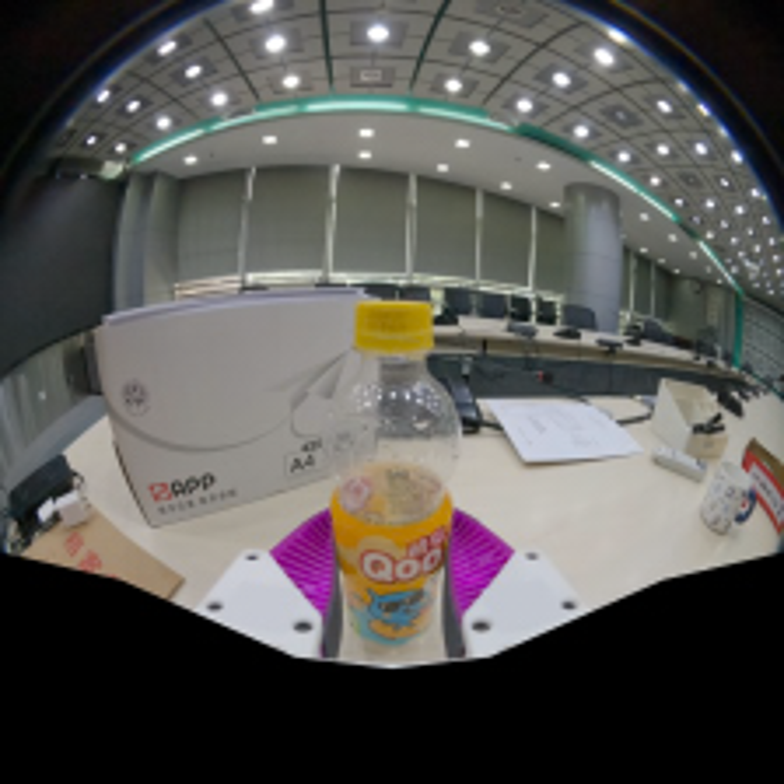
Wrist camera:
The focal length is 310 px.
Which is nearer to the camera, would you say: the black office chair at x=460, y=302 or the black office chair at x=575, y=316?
the black office chair at x=575, y=316
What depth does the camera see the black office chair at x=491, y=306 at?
532.1 centimetres
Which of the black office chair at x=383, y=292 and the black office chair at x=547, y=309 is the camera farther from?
the black office chair at x=547, y=309
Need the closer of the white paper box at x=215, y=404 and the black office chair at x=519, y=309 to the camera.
the white paper box
